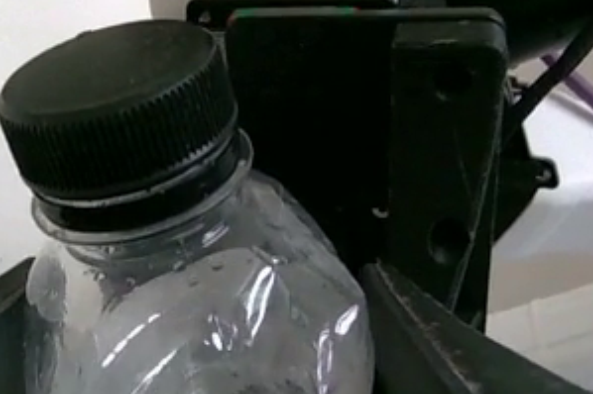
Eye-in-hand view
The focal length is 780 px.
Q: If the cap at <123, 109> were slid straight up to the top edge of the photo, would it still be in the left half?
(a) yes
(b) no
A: (a)
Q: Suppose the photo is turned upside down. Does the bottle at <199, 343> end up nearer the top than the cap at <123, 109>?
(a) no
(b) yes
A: (b)
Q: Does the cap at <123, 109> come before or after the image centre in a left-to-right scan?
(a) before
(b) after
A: (a)
